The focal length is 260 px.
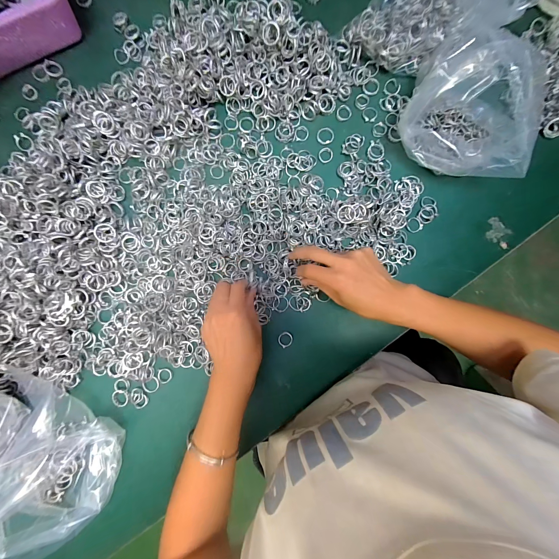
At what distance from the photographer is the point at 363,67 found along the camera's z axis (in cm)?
38.5

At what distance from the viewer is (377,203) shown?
1.193 feet

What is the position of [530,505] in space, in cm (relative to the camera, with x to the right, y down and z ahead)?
(14.0, 12.7, 15.0)

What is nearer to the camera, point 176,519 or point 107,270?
point 176,519

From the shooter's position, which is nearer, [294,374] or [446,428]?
[446,428]

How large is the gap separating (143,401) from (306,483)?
0.871 ft

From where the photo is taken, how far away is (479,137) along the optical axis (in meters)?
0.352

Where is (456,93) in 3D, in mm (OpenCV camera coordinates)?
(222, -234, 340)

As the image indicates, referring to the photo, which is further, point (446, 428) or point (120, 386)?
point (120, 386)

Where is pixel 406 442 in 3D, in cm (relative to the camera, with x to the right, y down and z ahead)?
(9.2, 12.0, 19.4)

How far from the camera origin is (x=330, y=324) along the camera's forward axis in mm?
372

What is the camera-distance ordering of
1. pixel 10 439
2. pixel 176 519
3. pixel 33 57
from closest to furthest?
1. pixel 176 519
2. pixel 10 439
3. pixel 33 57

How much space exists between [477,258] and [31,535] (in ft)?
2.191

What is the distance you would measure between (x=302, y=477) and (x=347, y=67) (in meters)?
0.504

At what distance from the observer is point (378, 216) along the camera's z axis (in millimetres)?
360

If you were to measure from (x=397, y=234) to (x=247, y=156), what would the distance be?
0.788ft

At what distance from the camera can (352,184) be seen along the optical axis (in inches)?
14.73

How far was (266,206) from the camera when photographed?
36.3 cm

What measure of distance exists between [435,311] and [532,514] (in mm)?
187

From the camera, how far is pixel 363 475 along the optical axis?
0.620 ft

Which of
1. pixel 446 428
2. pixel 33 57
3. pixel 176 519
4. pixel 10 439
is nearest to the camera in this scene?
pixel 446 428

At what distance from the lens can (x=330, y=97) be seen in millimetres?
380

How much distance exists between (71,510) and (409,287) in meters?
0.511
